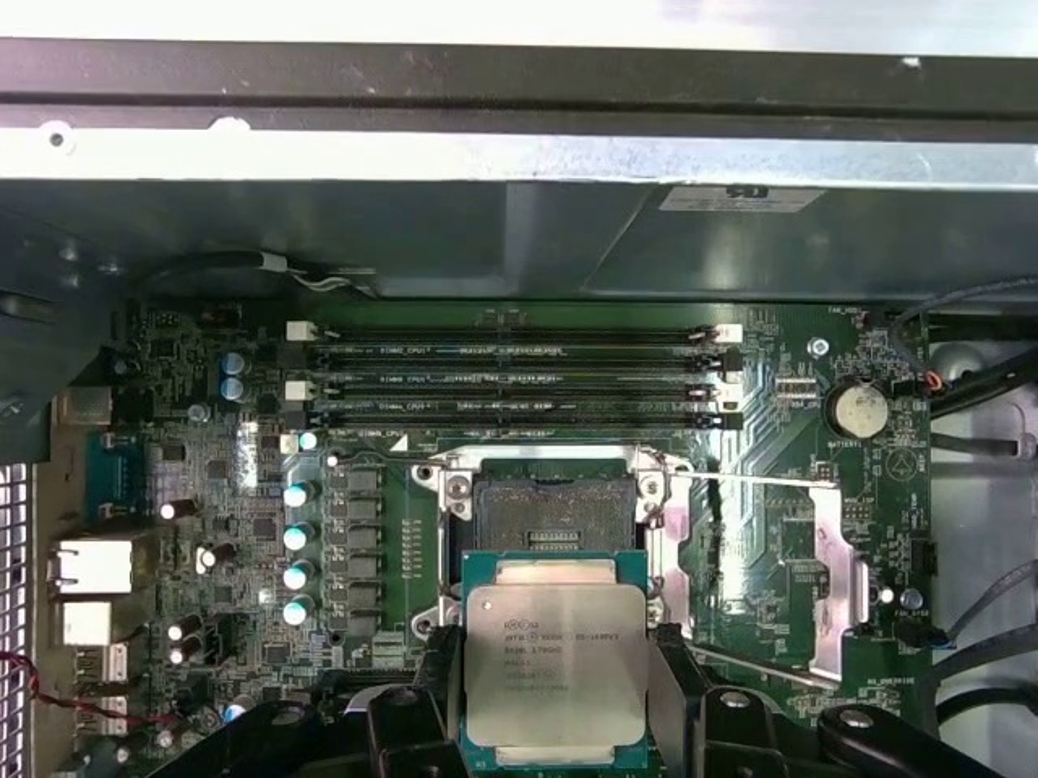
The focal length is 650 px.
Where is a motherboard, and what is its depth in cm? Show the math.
Position in the image: (300, 470)
Endpoints: (120, 541), (928, 507)
Span in pixels = √((928 − 120)² + (541 − 507)²) = 809 px
Physical span ≈ 28.7 cm
Depth = focal length × physical span / span in pixels = 650 × 28.7 / 809 = 23.1 cm
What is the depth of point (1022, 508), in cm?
25.7
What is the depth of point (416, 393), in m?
0.235
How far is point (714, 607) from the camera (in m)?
0.238
